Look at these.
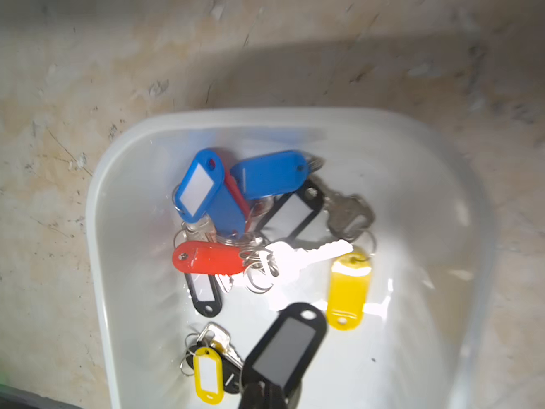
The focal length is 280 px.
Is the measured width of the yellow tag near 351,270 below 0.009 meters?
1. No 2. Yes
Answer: 1. No
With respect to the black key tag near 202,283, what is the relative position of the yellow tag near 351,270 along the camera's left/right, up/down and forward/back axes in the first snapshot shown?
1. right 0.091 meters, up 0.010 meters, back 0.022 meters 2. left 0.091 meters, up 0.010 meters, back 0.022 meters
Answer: 1. right 0.091 meters, up 0.010 meters, back 0.022 meters
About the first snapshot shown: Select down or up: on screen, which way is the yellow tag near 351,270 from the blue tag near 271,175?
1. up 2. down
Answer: 2. down
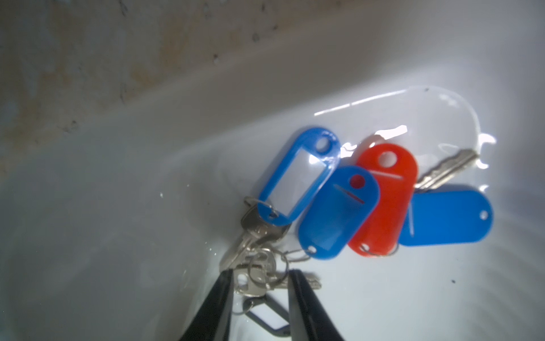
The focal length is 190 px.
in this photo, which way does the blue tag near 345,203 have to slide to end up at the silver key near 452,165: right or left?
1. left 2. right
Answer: 2. right
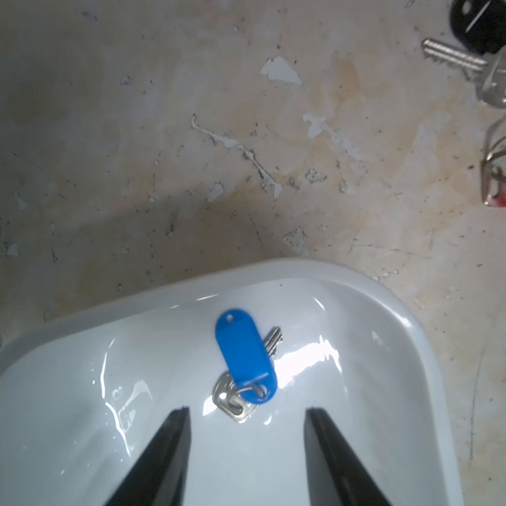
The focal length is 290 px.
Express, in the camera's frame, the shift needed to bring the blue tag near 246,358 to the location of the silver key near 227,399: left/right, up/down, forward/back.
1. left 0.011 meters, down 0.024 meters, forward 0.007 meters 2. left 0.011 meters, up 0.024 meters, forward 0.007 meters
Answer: 1. left 0.011 meters, down 0.024 meters, forward 0.007 meters
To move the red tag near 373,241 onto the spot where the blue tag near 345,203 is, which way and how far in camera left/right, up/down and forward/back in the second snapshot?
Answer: Left 0.015 meters, up 0.018 meters, back 0.005 meters
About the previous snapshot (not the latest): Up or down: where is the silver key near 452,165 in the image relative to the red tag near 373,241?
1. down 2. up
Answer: 2. up
